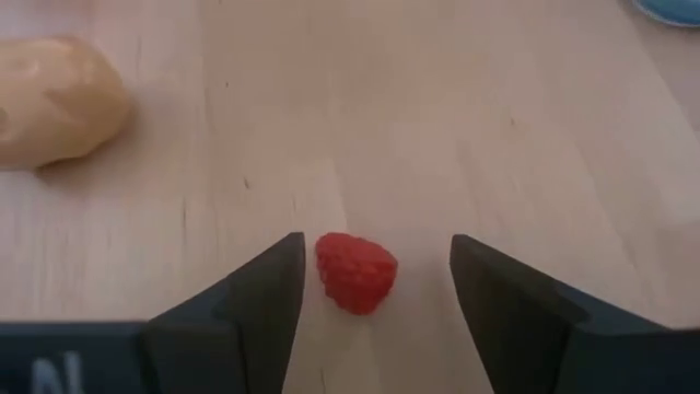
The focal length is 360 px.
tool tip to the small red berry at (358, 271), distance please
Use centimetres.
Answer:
0.9 centimetres
